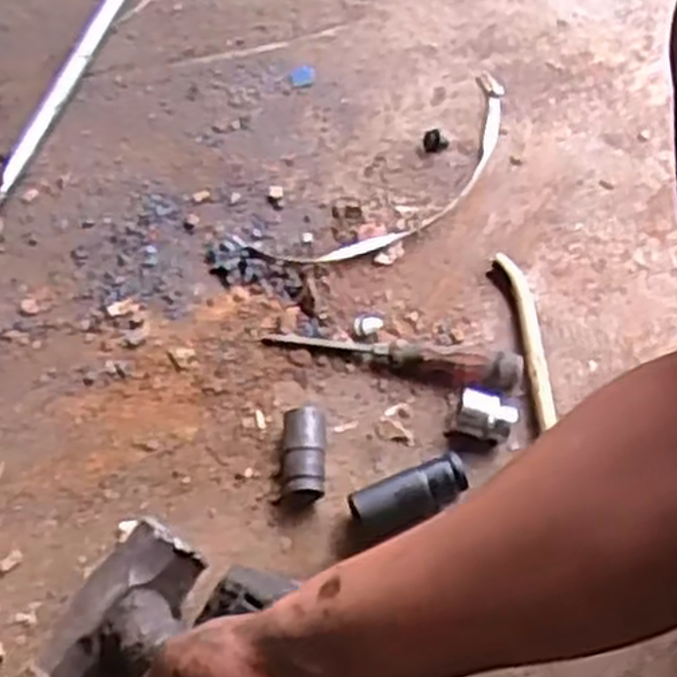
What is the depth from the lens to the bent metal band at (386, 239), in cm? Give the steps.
Edge pixels: (251, 258), (499, 82)
Physical size across the line of sight ≈ 24.8 cm
Size in the image = √((499 - 251)² + (258 - 82)²) = 304 px
Focal length ≈ 1000 px
Distance from the camera = focal length × physical size / size in the image = 1000 × 24.8 / 304 = 81.6 cm
